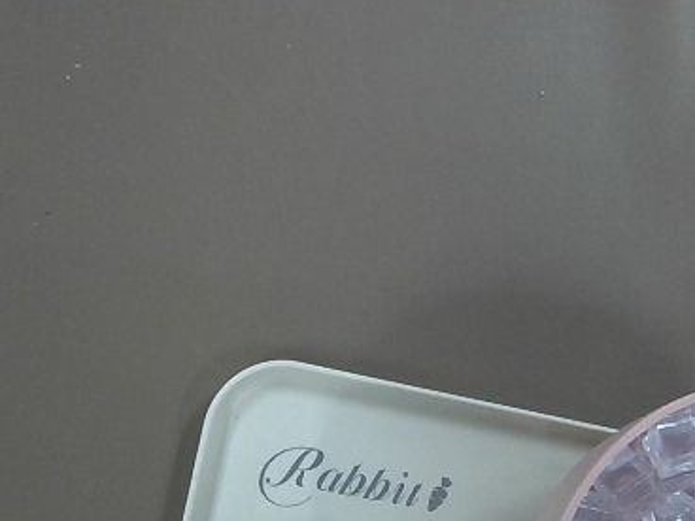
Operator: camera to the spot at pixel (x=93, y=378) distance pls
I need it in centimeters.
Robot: About 37.8 cm
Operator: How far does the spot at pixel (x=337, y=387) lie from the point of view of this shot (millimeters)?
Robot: About 396 mm
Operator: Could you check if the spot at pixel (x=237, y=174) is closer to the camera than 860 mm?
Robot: Yes
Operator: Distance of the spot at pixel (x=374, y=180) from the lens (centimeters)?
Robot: About 42.4 cm
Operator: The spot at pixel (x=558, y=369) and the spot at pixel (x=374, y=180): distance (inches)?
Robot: About 5.0 in
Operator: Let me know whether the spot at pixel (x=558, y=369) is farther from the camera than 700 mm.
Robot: No
